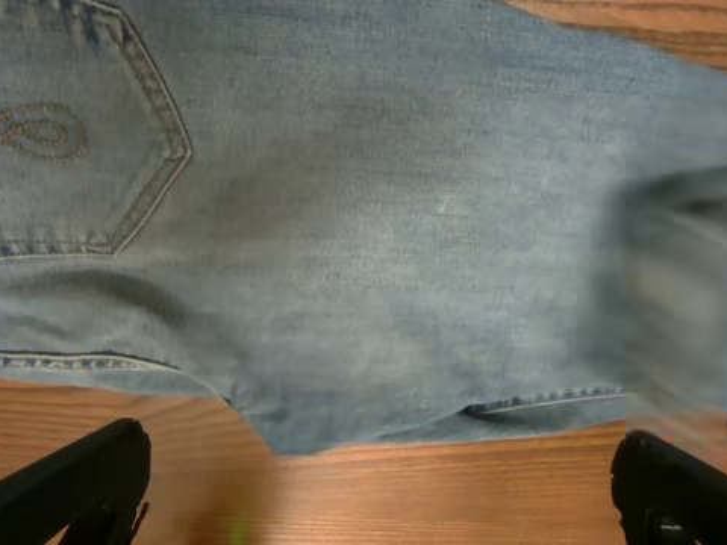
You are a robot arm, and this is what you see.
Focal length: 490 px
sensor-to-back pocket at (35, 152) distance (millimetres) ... 228
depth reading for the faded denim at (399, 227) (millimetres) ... 259
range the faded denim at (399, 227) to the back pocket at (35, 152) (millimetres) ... 173
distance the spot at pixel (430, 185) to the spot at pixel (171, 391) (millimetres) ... 187
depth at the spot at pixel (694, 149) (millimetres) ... 250
